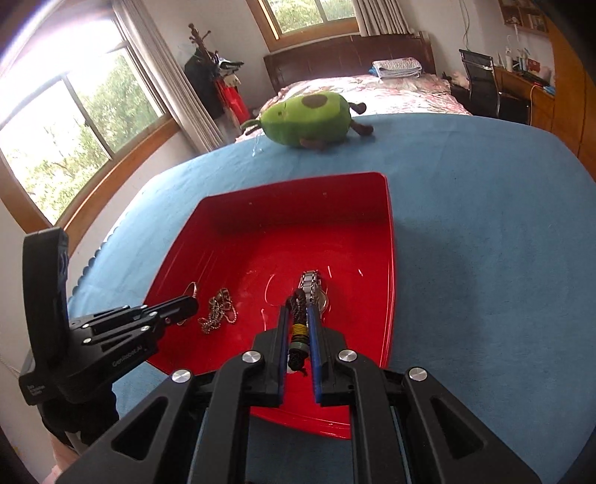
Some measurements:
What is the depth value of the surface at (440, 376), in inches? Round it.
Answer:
6 inches
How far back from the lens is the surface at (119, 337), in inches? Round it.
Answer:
4 inches
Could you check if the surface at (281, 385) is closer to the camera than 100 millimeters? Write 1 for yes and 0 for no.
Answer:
1
